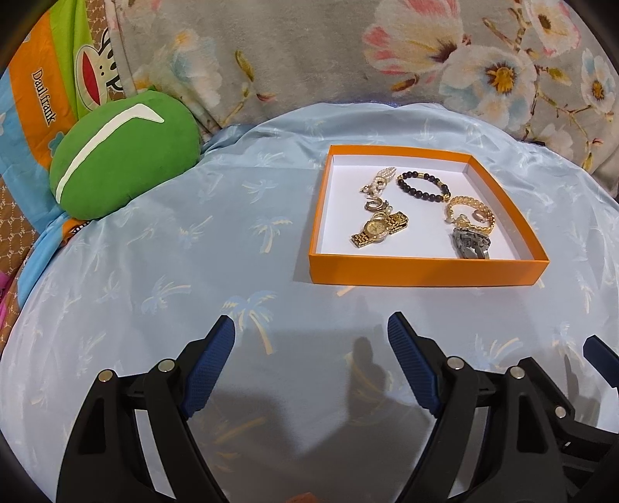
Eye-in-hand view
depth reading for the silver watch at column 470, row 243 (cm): 17.6
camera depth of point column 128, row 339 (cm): 14.4
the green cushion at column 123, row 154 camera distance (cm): 30.5
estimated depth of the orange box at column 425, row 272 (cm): 15.1
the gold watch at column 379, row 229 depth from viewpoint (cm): 20.2
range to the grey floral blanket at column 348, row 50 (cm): 29.1
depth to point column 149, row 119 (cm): 33.1
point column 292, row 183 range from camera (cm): 28.8
